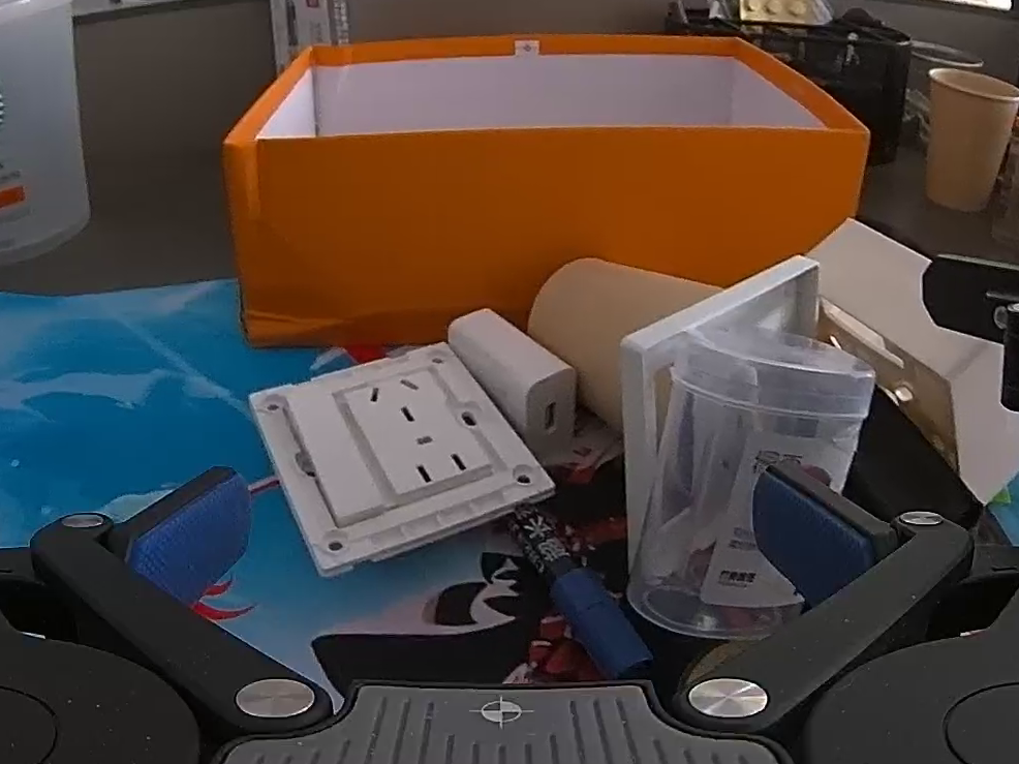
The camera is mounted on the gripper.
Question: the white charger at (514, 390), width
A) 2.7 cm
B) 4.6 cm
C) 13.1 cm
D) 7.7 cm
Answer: A

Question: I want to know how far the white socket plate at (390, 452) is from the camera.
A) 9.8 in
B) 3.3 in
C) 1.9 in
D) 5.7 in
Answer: A

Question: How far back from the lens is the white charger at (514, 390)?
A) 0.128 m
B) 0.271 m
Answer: B

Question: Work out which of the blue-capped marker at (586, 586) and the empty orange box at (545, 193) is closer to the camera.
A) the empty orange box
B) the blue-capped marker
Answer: B

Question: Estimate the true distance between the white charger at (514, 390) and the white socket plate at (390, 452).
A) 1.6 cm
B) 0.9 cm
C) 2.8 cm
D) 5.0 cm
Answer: D

